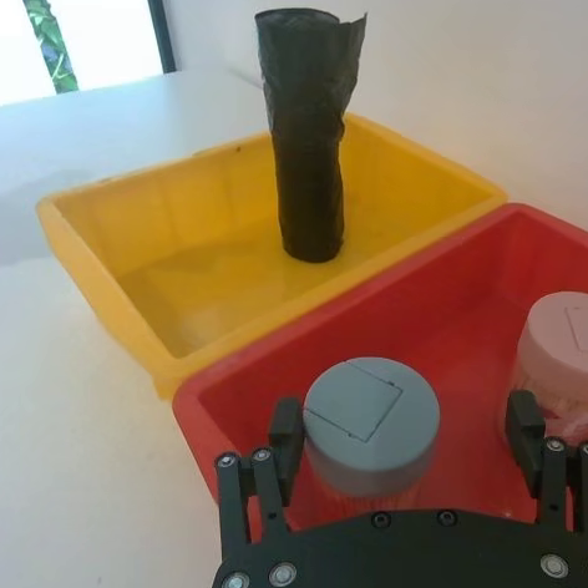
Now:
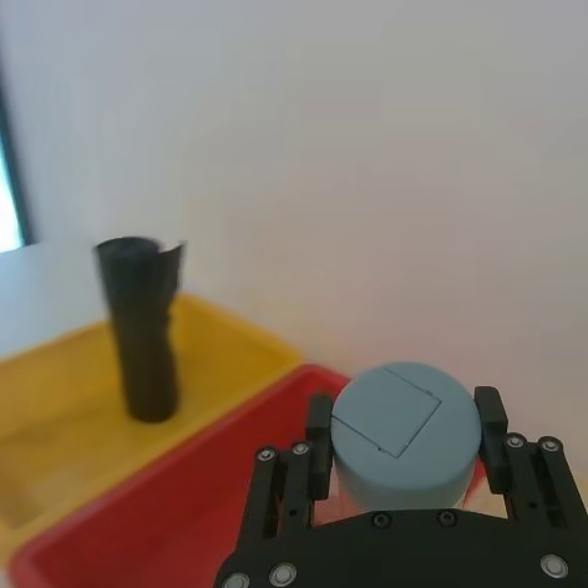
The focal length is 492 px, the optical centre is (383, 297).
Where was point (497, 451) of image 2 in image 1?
on the gripper
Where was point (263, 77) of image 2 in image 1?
out of view
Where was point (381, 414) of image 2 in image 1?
moved
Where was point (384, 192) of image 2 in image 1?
out of view
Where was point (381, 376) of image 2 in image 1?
moved
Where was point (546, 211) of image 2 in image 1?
out of view
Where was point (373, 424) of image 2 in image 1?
moved
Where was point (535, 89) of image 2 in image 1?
out of view
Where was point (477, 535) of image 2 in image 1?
on the gripper
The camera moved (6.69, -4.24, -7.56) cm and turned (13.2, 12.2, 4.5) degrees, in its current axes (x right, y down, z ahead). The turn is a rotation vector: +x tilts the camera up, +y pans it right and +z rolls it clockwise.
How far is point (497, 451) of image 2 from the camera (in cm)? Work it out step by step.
In image 1: it moves with the camera, so can't triangulate
Depth by eye ~ 15.0 cm
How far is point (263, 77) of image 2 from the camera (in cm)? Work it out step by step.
In image 1: out of view, so can't triangulate
Depth by eye ~ 44.5 cm
